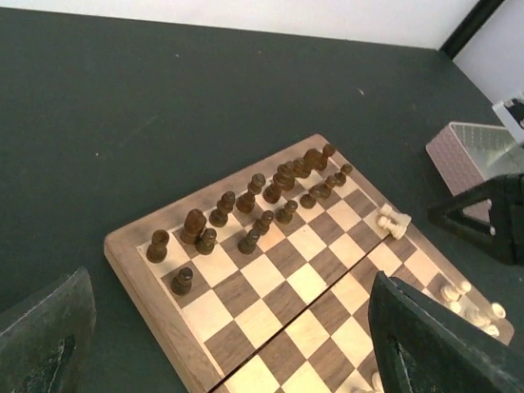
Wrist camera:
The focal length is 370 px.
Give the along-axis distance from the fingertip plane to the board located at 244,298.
Approximately 0.159 metres
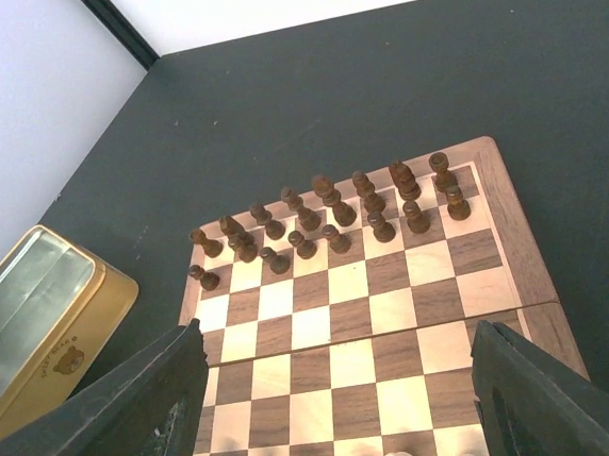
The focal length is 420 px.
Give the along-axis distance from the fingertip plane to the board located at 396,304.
Approximately 0.153 metres
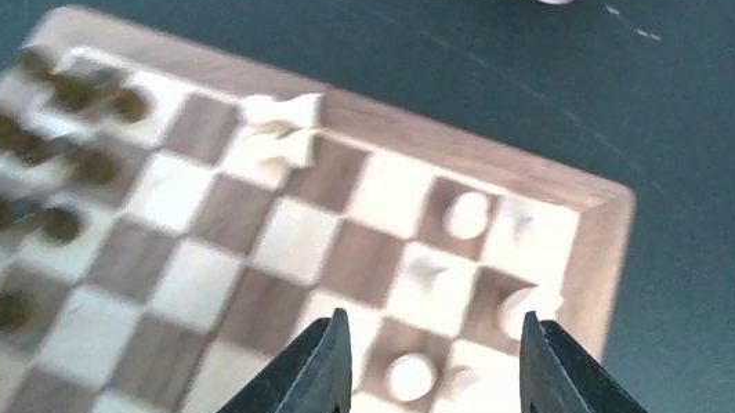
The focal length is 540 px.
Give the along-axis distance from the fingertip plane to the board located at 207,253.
Approximately 0.106 metres
